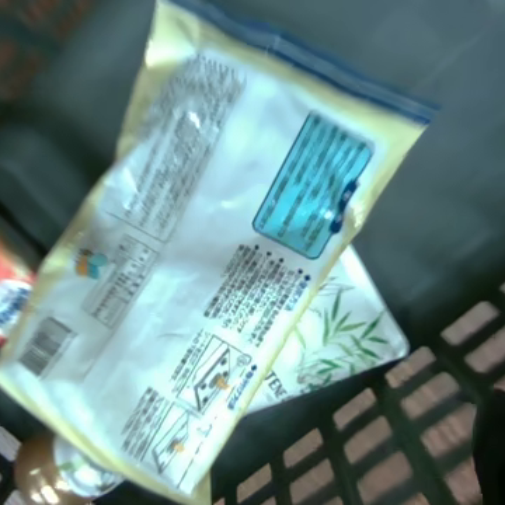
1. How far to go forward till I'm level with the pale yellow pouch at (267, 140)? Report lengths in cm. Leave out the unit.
13.1
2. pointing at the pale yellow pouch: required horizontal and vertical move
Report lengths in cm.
1.9 to the right; 2.8 up
